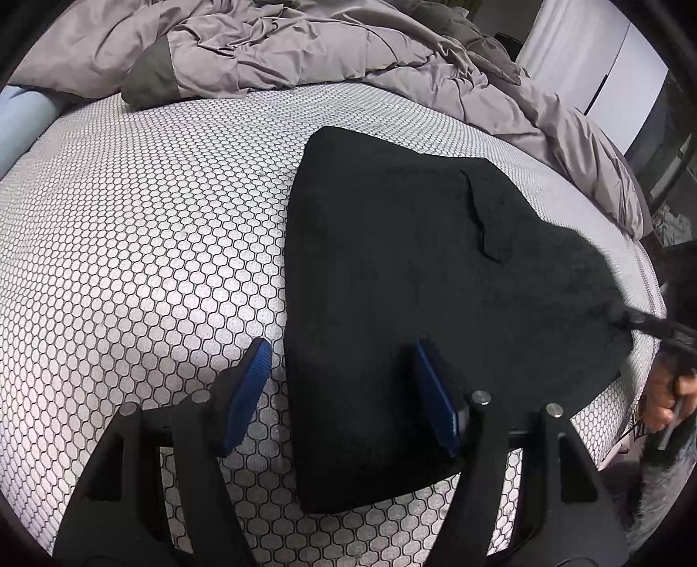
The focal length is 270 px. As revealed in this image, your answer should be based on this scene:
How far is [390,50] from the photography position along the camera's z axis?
44.5cm

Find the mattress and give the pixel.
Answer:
[153, 227]

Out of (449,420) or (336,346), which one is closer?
(449,420)

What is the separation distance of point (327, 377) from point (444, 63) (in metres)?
0.785

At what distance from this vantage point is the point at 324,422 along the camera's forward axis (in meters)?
0.107

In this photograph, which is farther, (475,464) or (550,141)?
(550,141)

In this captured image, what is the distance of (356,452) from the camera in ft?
0.333

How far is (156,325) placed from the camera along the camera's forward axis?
12.8cm

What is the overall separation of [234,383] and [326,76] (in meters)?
0.537

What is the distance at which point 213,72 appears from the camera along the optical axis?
1.034ft

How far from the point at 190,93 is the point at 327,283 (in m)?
0.411

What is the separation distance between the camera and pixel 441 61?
51.4 centimetres

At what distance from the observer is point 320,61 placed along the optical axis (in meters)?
0.394

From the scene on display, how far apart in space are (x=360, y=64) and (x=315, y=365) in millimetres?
570

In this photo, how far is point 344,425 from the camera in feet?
0.351

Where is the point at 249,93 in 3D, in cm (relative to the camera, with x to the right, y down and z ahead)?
(-15.9, -31.2, 36.1)

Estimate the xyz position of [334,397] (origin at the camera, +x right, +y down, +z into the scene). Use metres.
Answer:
(-0.004, 0.055, 0.115)
